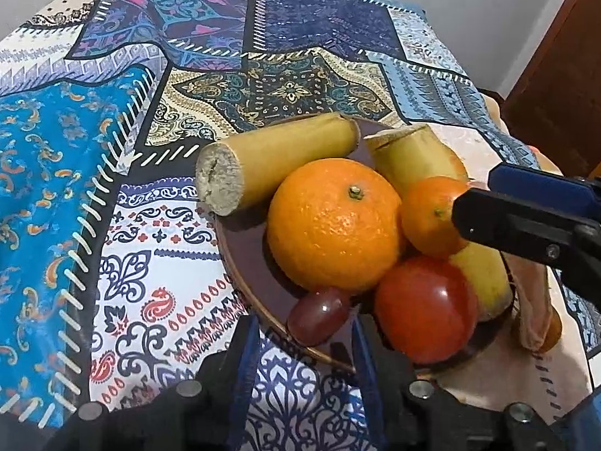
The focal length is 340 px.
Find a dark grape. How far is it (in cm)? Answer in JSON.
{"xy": [319, 317], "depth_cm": 13.3}
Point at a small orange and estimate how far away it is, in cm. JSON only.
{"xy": [431, 215], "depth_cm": 12.7}
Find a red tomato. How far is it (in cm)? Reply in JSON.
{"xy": [426, 308], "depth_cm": 12.8}
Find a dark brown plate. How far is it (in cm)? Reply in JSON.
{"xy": [247, 264], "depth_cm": 15.4}
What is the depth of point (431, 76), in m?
0.400
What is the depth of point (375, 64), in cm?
35.8
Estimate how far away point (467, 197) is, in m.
0.105
